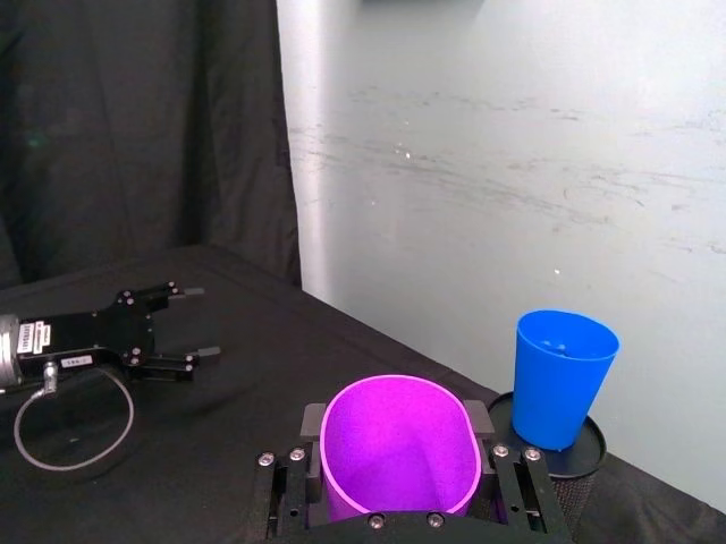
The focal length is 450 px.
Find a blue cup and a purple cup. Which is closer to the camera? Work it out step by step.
Blue cup: at (563, 380), depth: about 27.4 cm
Purple cup: at (399, 452), depth: about 16.7 cm
Compare the depths: 16.7 < 27.4
Closer to the camera: purple cup
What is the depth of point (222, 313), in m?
0.650
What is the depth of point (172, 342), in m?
0.576
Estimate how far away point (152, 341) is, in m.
0.385
